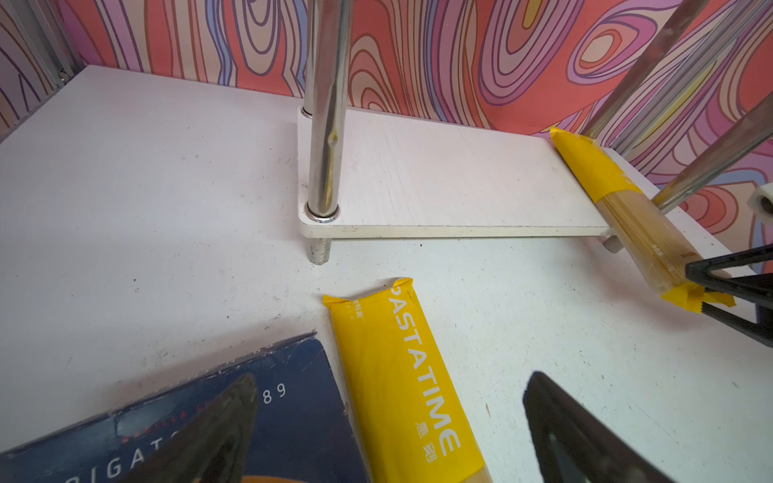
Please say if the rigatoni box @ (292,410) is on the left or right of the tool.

left

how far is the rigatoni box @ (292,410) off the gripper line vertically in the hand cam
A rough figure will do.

down by 0.06 metres

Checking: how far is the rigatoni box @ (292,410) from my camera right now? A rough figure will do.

0.15 metres

